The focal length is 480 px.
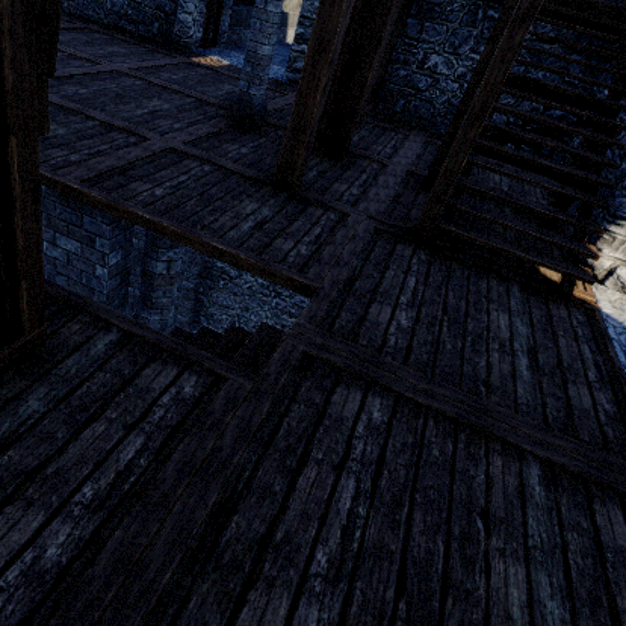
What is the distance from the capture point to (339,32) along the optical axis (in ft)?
17.9

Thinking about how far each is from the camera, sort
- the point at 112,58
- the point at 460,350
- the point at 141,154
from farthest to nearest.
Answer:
1. the point at 112,58
2. the point at 141,154
3. the point at 460,350

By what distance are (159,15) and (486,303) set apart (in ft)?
40.9

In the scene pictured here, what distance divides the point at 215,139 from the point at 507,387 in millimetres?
5619

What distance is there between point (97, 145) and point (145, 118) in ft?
5.55

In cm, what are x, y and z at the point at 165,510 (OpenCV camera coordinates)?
(-75, 100, 236)

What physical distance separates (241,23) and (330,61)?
12.6 m

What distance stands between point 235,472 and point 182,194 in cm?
380

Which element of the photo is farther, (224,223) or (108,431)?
(224,223)

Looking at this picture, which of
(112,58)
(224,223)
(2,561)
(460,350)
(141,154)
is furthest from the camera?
(112,58)

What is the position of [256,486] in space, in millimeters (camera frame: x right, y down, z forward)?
(-330, 977, 2692)

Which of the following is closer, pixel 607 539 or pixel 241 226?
pixel 607 539

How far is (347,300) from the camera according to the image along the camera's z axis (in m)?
4.67

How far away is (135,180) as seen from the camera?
217 inches

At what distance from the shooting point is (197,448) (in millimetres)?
2727

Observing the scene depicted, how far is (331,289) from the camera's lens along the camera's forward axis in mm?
4673

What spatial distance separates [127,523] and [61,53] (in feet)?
34.1

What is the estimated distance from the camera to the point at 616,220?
6.36m

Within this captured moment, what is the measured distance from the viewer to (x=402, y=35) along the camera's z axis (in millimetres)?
11723

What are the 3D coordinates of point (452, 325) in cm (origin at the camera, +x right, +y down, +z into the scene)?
(131, 13, 485)

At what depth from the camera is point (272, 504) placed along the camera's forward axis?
263 cm

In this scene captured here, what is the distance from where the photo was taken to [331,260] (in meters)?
5.17

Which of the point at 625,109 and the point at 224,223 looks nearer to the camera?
the point at 224,223
